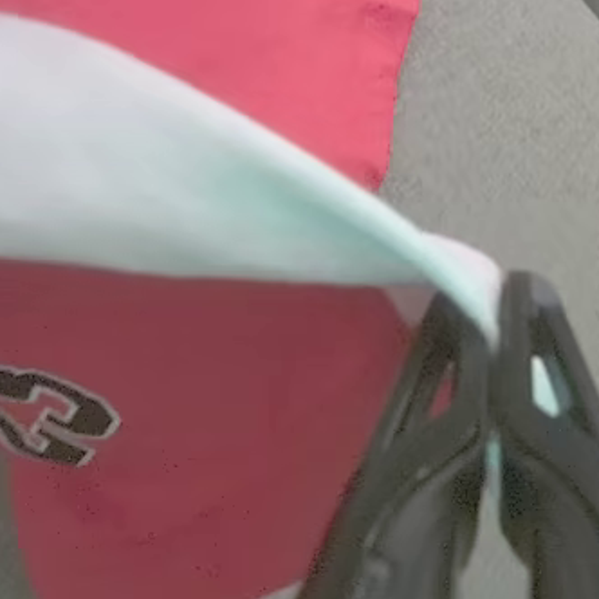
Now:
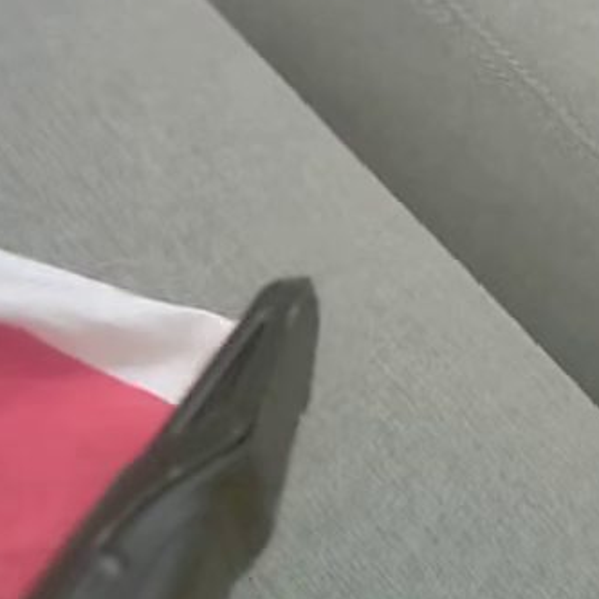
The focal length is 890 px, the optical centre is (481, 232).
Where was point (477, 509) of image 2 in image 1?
[542, 34]
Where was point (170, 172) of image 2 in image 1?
out of view
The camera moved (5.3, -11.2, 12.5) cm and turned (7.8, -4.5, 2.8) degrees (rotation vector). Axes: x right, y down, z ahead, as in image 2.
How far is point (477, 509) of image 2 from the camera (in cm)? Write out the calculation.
Match in image 1: (542, 34)
Lens distortion: small
Without the rotation = (542, 34) rotated by (-7.8, 4.5, -2.8) degrees = (604, 153)
Parallax in y = 153 − 509 = -356 px
Pixels from centre = 153 − 232 = -79 px
Depth = (focal length × move down − pixels from centre × move ahead) ÷ parallax = (890 × (-11.2) − (-79) × 12.5) ÷ (-356) = (-9968 − (-987.5)) ÷ (-356) = -8980.5 ÷ (-356) = 25.2 cm
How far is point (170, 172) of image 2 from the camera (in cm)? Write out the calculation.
Match in image 1: out of view, so can't triangulate
Estimated depth ≈ 26.3 cm
